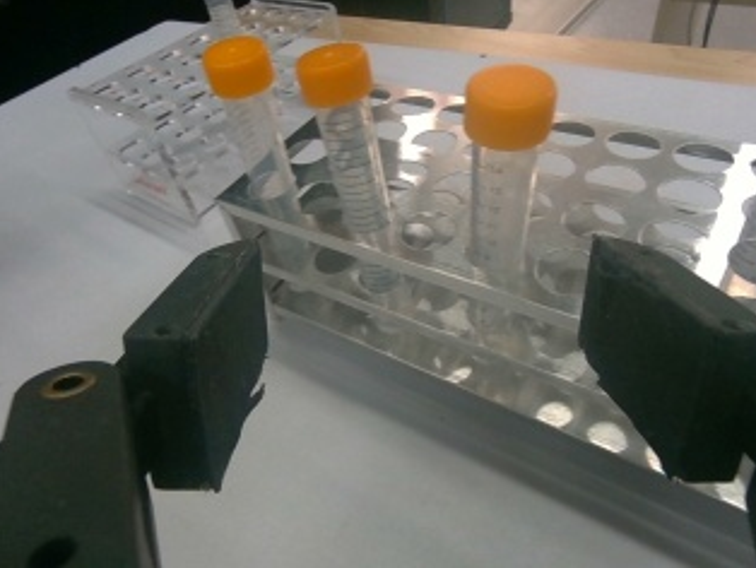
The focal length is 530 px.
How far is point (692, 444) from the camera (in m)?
0.075
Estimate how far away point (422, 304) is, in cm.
18.7
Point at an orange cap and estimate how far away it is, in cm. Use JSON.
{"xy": [509, 92], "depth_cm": 11.7}
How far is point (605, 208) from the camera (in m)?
0.166
